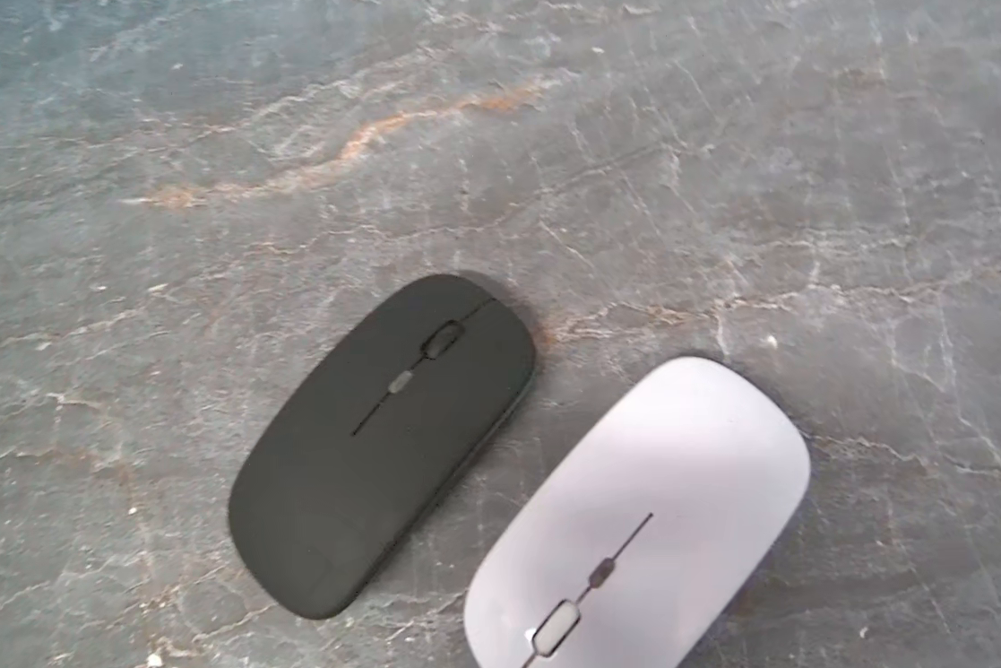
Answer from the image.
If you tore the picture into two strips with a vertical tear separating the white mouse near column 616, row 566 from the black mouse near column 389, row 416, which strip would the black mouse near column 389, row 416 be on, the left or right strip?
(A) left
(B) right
A
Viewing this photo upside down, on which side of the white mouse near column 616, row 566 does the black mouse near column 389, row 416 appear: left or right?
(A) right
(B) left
A
